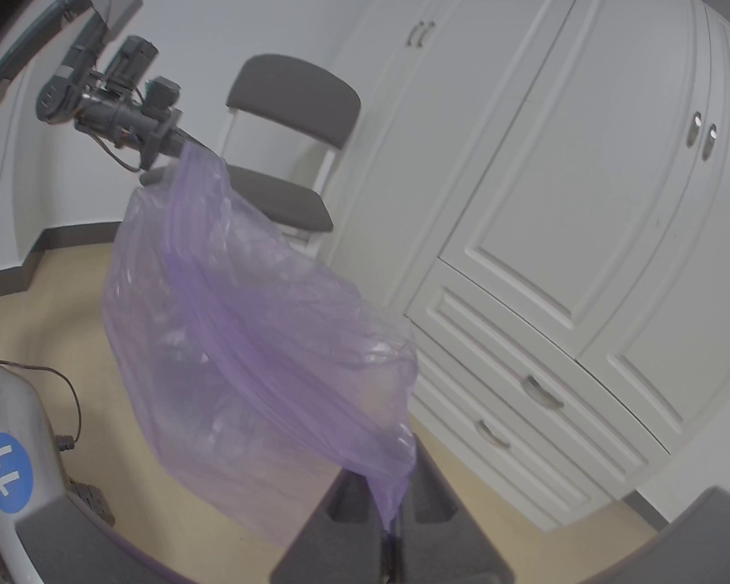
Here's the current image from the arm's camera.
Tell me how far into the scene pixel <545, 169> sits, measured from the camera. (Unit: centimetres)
38.3cm.
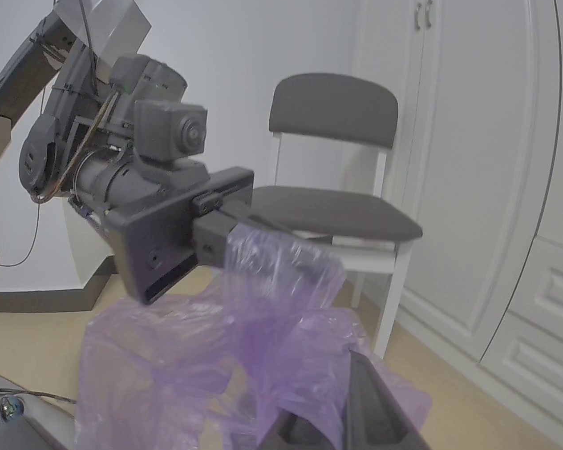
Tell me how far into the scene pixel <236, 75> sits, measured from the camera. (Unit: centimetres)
93.4cm.
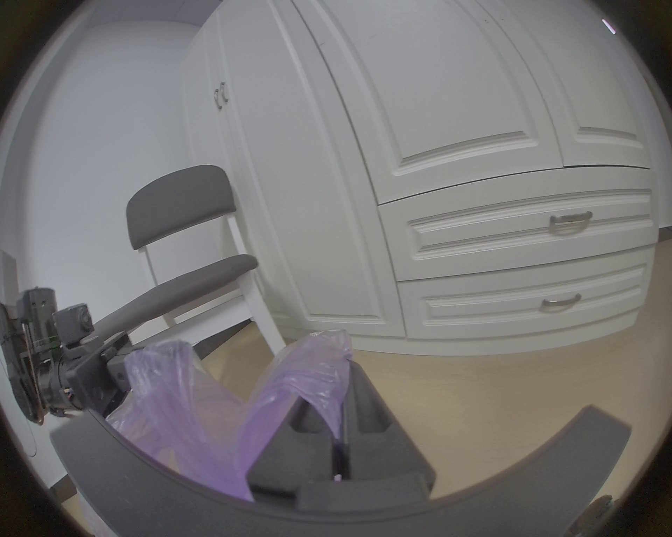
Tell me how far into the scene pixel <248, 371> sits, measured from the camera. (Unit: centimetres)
64.4cm.
